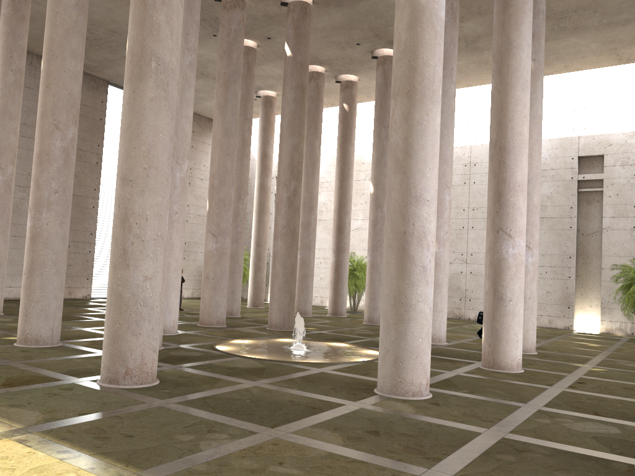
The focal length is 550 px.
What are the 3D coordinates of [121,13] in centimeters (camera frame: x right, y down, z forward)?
(-690, -789, 1934)

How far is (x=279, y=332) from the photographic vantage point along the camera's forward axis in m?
16.1

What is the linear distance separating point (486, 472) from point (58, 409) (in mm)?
4809

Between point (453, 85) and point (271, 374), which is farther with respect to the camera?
point (453, 85)

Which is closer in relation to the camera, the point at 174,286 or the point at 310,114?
the point at 174,286

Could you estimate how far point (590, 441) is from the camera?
637cm

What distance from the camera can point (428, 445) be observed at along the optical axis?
5.88m

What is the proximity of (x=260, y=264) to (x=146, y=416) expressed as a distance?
783 inches

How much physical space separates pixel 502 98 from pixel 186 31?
8288 mm

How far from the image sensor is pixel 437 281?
50.5ft

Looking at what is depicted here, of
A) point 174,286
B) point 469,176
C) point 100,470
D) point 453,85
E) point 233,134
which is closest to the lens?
point 100,470

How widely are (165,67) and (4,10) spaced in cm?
1224

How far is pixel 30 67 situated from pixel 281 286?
15.7 meters

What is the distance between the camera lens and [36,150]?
11.2m

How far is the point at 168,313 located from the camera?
14.0 meters

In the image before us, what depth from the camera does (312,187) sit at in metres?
22.9

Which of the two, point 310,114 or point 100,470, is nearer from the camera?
point 100,470

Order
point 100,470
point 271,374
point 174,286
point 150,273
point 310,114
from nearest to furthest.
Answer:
point 100,470 → point 150,273 → point 271,374 → point 174,286 → point 310,114

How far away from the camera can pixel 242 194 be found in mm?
20685

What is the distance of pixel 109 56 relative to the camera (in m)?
23.4

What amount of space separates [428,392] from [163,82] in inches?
241

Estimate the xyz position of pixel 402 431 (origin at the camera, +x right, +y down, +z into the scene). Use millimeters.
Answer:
(982, 2241, 6379)

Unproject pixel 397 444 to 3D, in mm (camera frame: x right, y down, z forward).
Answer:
(857, 2200, 5867)
